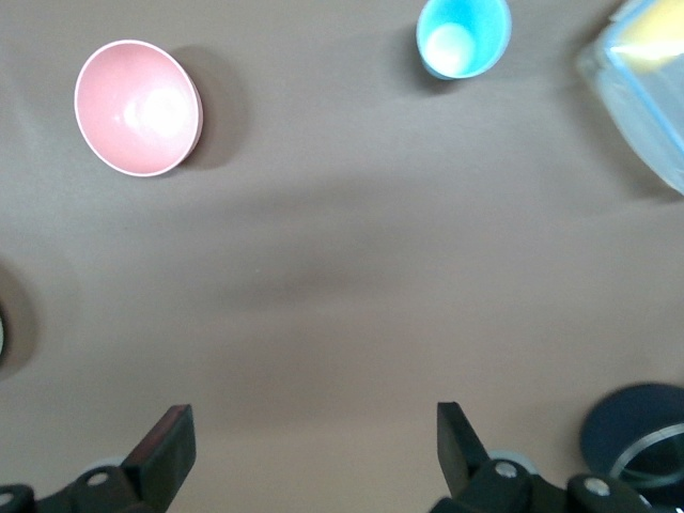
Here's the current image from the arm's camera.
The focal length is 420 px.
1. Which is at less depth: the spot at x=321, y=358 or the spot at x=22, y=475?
the spot at x=321, y=358
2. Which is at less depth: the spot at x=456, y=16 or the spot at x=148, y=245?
the spot at x=456, y=16
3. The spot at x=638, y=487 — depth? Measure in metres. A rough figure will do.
0.51 metres
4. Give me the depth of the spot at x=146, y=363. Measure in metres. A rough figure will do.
0.58 metres
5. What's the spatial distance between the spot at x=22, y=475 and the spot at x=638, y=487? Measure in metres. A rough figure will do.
0.89 metres
